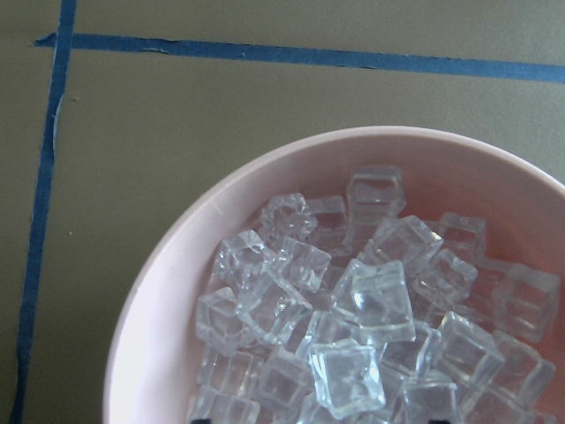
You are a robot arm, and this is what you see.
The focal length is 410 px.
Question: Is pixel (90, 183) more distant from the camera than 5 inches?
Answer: yes

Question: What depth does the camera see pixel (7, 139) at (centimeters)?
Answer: 25.6 centimeters

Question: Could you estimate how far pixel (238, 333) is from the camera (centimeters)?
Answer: 19.2 centimeters

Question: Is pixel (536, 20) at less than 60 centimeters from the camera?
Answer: yes

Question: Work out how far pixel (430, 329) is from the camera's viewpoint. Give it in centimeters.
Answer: 18.0 centimeters

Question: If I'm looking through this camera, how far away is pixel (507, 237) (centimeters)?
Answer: 18.5 centimeters

